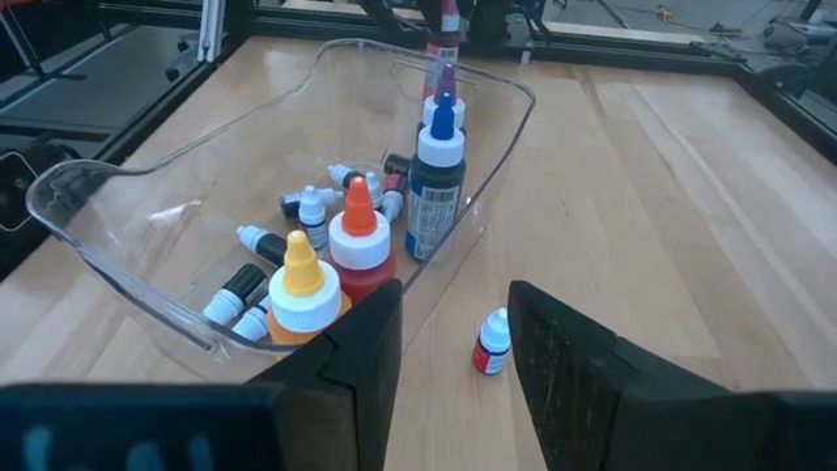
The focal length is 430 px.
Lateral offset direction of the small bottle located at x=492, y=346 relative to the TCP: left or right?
right
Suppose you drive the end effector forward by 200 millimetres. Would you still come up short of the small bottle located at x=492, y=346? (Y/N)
N
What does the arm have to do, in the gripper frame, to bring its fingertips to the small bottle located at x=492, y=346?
29 millimetres right, then 81 millimetres down, then 98 millimetres forward
